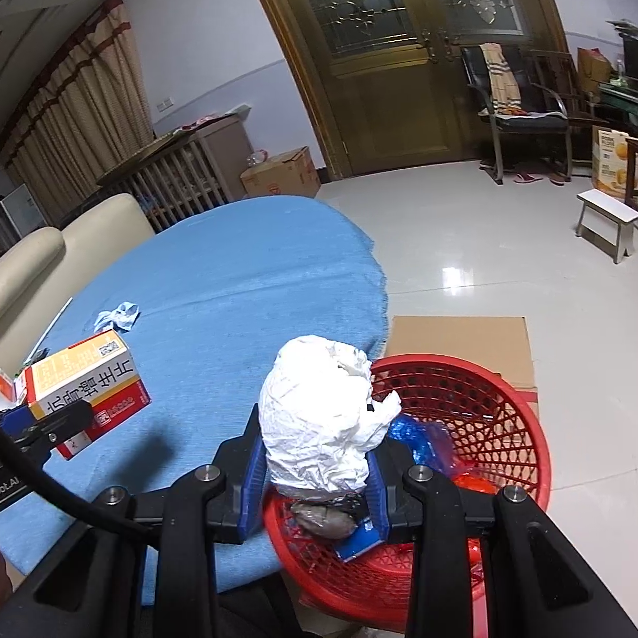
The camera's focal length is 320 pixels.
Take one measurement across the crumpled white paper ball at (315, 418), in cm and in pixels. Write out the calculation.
Real size ≈ 4.1 cm
Endpoints: (260, 392), (375, 447)
Apparent size = √((375 − 260)² + (447 − 392)²) = 127 px
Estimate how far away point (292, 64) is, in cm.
186.4
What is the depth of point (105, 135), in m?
2.406
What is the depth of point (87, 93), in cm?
201.4
